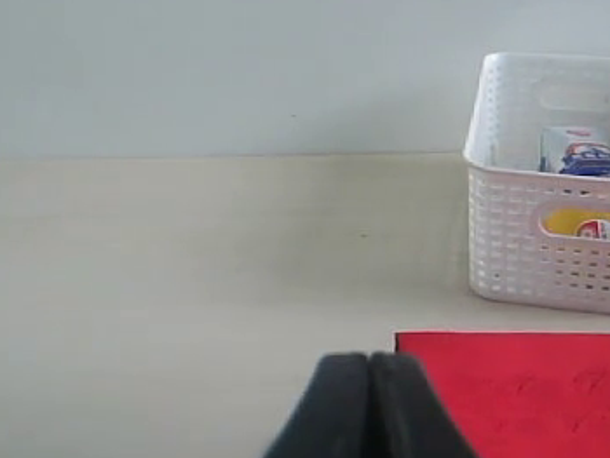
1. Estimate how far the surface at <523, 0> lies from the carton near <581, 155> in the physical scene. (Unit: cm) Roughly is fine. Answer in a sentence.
The segment joining the carton near <581, 155> and the surface at <523, 0> has a length of 14 cm.
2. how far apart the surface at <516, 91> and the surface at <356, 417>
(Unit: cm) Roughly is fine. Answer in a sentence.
A straight line from the surface at <516, 91> to the surface at <356, 417> would be 60 cm long.
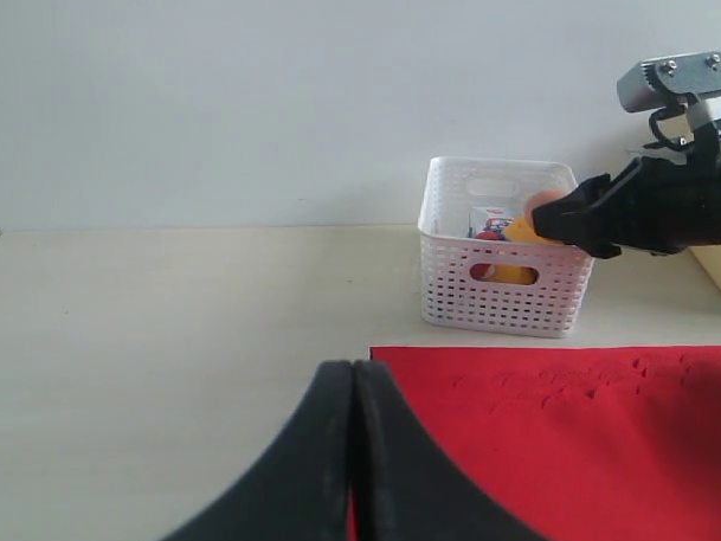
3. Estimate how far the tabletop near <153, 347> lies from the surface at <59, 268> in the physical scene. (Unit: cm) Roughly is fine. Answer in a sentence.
The segment joining the surface at <59, 268> and the tabletop near <153, 347> has a length of 20 cm.
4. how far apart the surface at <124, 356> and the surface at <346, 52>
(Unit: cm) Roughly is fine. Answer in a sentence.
A straight line from the surface at <124, 356> to the surface at <346, 52> would be 37 cm long.
